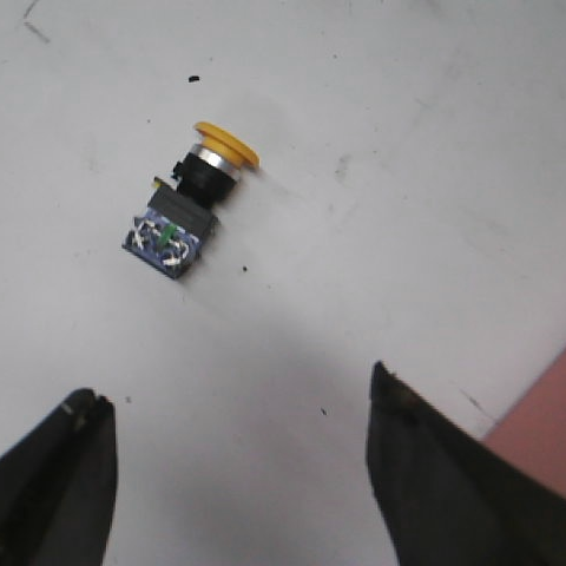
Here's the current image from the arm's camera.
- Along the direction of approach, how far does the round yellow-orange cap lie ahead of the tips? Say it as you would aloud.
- Nineteen centimetres
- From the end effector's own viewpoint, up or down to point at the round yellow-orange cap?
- Up
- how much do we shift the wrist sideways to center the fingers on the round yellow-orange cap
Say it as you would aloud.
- Left one centimetre
